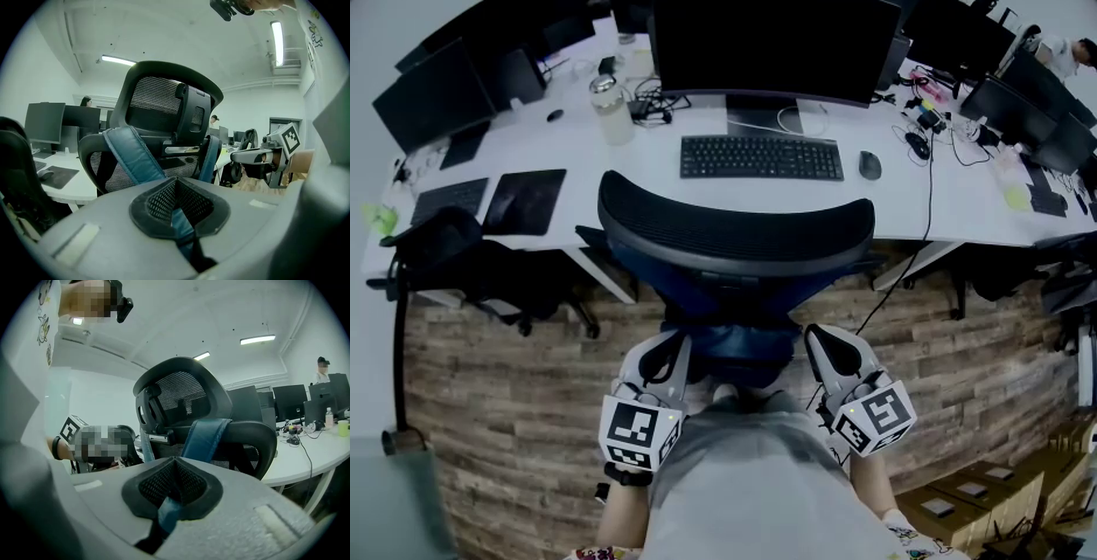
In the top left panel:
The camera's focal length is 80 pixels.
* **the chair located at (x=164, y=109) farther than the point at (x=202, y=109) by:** 4.2 centimeters
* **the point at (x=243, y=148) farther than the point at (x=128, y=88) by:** 75.2 centimeters
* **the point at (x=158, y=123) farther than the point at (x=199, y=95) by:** 6.2 centimeters
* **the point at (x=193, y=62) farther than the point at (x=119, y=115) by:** 182.1 centimeters
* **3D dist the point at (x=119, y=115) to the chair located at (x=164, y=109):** 11.2 centimeters
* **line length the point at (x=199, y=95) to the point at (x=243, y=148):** 116.1 centimeters
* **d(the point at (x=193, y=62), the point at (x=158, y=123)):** 298.5 centimeters
